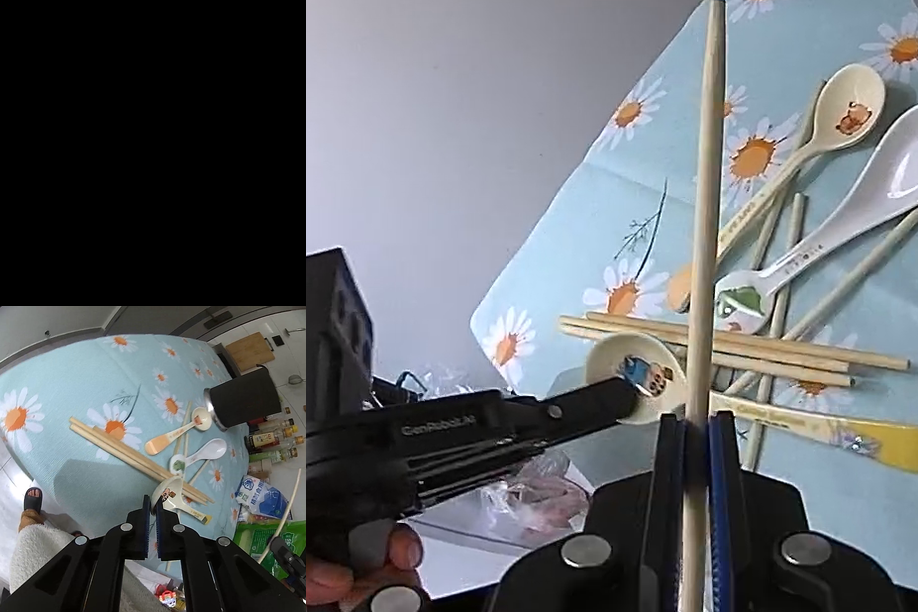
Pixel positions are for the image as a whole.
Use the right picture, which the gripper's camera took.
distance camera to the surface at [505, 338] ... 39.9 cm
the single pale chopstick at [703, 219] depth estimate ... 13.0 cm
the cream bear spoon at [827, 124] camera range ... 28.1 cm
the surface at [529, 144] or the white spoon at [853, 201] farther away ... the surface at [529, 144]
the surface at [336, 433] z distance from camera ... 18.6 cm
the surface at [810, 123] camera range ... 29.6 cm
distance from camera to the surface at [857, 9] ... 30.8 cm
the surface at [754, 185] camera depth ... 30.5 cm
